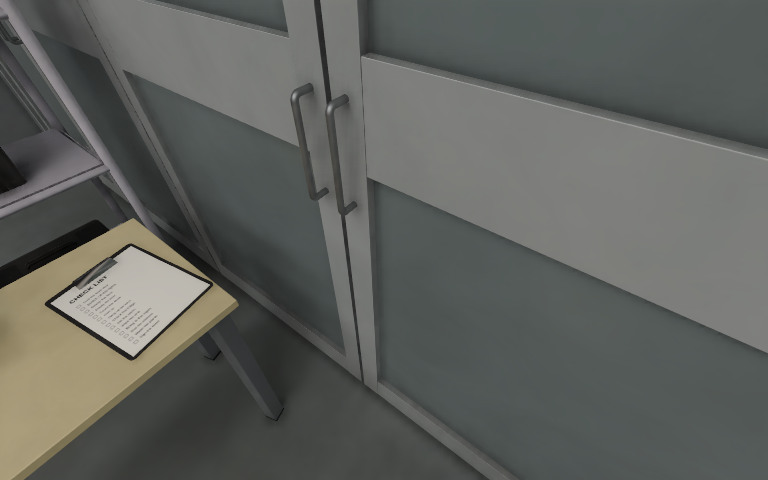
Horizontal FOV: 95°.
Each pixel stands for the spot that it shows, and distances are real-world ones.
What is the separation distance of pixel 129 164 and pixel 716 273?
2164 millimetres

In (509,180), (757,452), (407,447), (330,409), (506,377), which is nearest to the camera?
(509,180)

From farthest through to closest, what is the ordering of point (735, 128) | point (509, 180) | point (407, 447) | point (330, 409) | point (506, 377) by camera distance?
point (330, 409) > point (407, 447) > point (506, 377) > point (509, 180) > point (735, 128)

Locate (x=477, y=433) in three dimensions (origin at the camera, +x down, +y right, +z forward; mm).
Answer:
(587, 283, 1065)

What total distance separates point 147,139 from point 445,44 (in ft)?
4.198

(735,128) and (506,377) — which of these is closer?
(735,128)

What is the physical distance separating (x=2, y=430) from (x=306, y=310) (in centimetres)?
84.0

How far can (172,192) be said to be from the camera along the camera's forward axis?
1494 mm

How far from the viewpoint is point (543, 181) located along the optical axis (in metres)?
0.446

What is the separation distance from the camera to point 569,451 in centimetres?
81.1

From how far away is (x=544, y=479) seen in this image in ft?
3.182

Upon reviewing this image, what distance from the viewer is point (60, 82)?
3.261 ft

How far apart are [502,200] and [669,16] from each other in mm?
252

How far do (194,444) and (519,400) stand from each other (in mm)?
1153

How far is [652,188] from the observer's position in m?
0.376

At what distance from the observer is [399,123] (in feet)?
1.752

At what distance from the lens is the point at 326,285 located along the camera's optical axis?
3.661 ft

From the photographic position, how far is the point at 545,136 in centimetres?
41.3

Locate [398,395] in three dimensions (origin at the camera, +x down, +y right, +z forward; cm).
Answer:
(55.5, 5.2, 125.5)

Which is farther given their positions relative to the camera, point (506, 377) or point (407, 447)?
point (407, 447)

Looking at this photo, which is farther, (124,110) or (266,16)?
(124,110)

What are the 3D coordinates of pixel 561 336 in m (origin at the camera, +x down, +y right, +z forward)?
(0.168, 0.310, 0.613)

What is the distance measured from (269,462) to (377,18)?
136.7 centimetres
